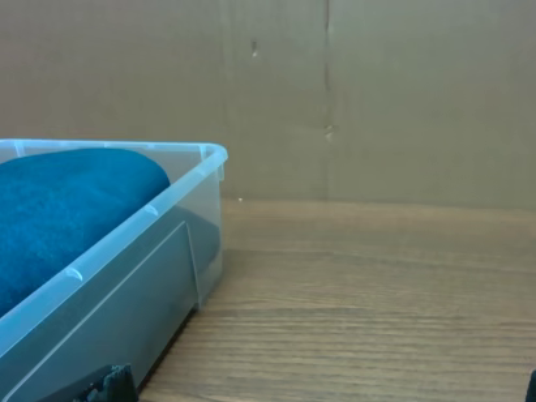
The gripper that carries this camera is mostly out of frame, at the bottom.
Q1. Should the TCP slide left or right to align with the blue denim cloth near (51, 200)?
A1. left

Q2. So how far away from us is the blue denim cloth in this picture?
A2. 30.7 cm

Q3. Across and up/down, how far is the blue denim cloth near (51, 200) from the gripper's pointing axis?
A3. 20.5 cm to the left; 3.4 cm down

